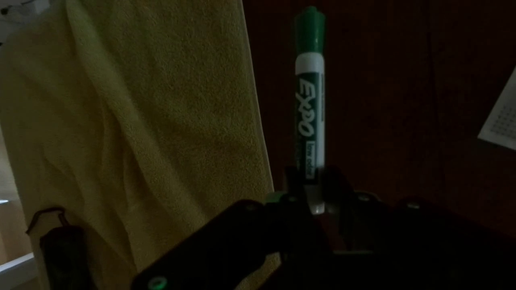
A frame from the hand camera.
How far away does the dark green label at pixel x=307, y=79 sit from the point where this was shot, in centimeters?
16.0 cm
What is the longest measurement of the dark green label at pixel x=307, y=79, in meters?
0.060 m
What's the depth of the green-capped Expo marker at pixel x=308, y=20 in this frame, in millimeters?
159 mm
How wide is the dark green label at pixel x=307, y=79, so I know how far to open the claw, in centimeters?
1.2 cm
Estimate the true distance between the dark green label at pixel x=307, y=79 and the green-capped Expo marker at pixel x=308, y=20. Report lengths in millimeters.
32 mm
